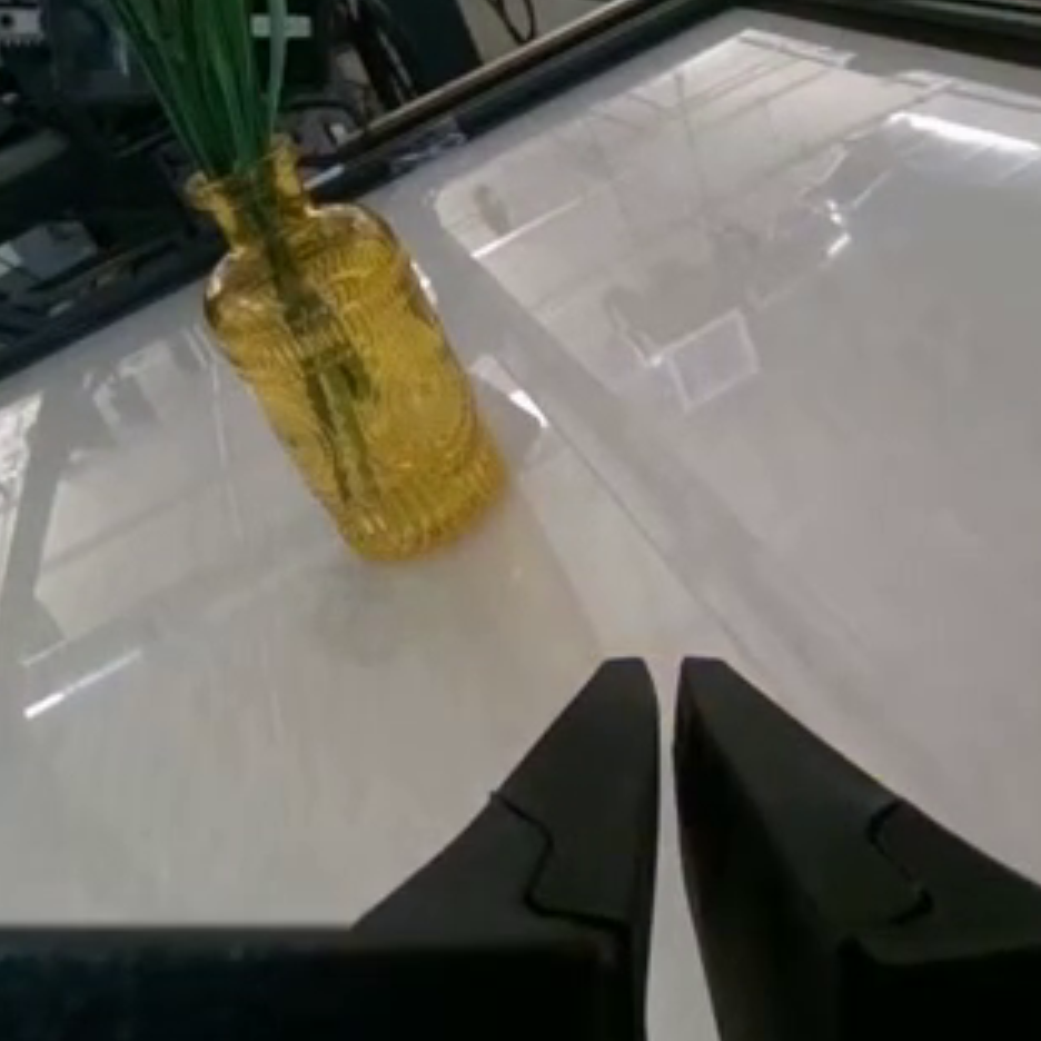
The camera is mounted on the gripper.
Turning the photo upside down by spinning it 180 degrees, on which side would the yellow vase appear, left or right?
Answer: right
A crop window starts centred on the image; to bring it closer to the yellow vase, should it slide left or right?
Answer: left
